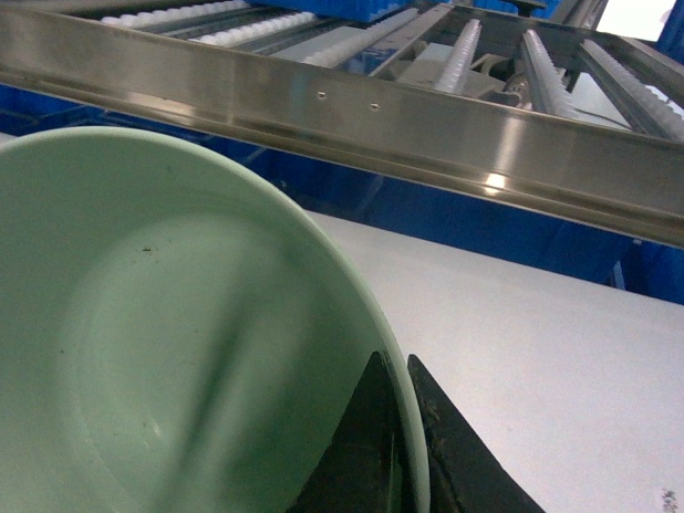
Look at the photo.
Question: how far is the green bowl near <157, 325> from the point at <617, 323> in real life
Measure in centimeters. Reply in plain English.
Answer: Somewhere around 50.3cm.

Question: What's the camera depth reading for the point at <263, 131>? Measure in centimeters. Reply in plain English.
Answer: Close to 51.6cm.

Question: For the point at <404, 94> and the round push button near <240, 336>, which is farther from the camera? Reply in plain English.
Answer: I don't see any round push button in this image.

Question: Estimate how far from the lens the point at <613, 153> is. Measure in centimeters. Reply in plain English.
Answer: That's 41.7cm.

